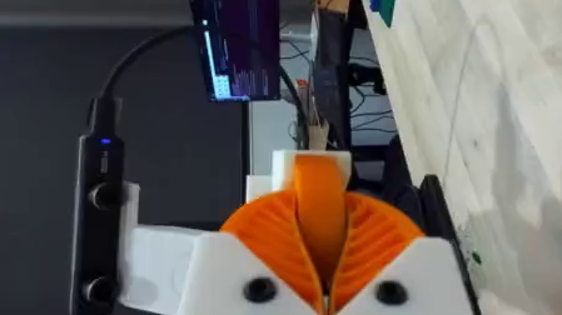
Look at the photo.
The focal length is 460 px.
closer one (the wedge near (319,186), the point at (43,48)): The wedge near (319,186)
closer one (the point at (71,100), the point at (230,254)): The point at (230,254)
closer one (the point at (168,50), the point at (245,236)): The point at (245,236)
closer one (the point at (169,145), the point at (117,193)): The point at (117,193)
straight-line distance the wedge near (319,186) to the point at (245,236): 3 cm
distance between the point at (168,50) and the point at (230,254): 360 cm
